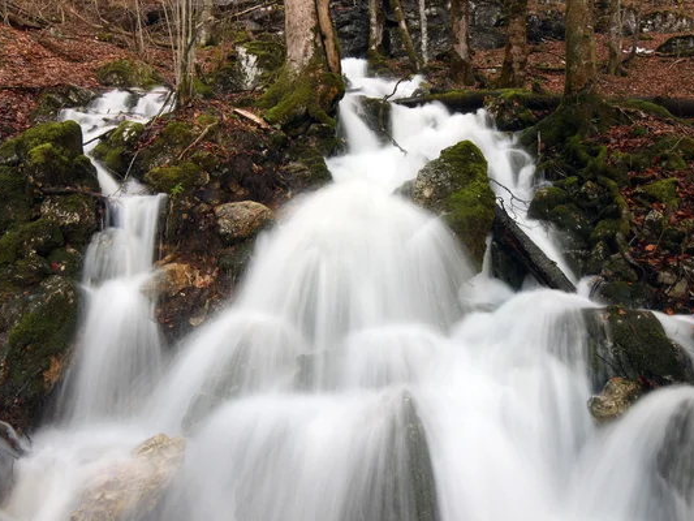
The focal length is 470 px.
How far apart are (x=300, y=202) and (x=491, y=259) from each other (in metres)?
2.88

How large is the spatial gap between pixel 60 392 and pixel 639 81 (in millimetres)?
16938

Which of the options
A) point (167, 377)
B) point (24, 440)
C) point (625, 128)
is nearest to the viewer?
point (24, 440)

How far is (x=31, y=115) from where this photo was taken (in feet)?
29.0

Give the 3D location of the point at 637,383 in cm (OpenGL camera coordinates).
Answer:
(267, -113, -427)

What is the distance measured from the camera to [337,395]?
4.65m

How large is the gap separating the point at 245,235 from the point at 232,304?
946mm

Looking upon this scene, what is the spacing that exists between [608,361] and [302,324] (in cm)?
328

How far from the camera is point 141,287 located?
219 inches

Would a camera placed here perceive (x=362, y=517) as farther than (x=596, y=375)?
No

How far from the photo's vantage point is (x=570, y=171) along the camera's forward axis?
7441mm

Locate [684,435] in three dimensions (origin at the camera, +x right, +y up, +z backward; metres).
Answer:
(2.70, -1.40, -3.70)

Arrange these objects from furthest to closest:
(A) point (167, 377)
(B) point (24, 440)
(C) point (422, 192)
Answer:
(C) point (422, 192), (A) point (167, 377), (B) point (24, 440)

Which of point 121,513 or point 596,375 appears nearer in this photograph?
point 121,513

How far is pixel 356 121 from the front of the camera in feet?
31.6

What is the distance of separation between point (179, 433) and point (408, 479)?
230cm

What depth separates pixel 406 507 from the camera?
354 cm

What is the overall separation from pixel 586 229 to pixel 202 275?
5251 millimetres

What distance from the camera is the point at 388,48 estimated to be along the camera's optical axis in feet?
61.2

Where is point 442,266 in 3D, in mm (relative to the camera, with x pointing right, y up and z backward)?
(1202, -73, -5887)

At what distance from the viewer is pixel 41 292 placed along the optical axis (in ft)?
16.8

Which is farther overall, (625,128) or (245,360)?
(625,128)

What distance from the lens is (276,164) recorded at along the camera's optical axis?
741cm
